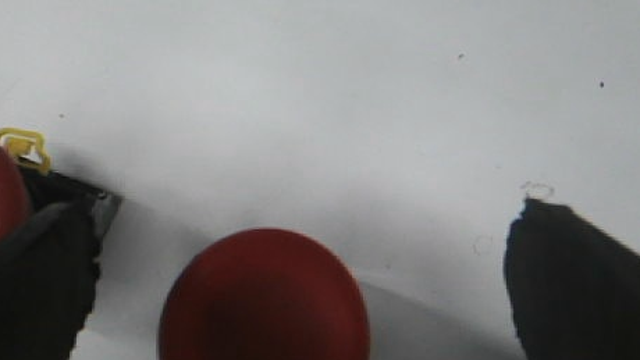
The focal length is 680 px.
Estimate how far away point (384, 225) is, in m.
0.201
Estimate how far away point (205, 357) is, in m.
0.122
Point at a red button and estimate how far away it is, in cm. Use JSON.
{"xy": [265, 320], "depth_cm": 12.4}
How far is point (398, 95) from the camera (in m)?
0.212
